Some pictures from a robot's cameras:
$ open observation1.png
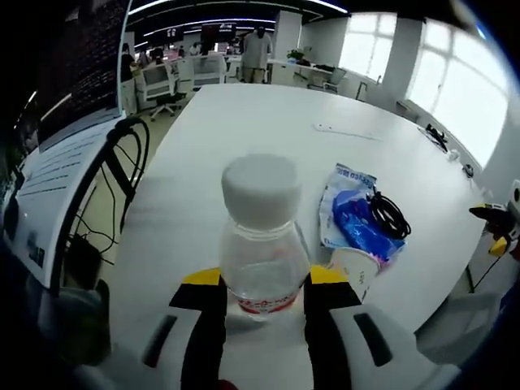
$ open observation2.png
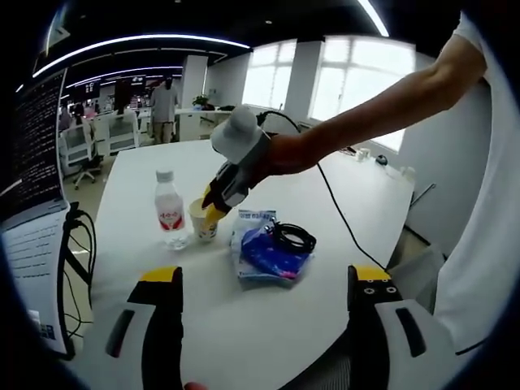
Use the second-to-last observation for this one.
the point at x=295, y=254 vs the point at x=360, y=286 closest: the point at x=295, y=254
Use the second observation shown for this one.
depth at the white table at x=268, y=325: 224 mm
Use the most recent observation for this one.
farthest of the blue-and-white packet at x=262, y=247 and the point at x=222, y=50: the point at x=222, y=50
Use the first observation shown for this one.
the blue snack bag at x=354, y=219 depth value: 251 mm
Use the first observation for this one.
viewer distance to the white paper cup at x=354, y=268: 150 mm
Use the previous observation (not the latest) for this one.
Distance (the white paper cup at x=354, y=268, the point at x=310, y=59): 6035 mm
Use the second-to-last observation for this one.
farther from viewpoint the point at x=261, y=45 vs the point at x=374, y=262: the point at x=261, y=45
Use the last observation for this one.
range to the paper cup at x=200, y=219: 315 mm
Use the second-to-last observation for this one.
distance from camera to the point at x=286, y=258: 78 mm
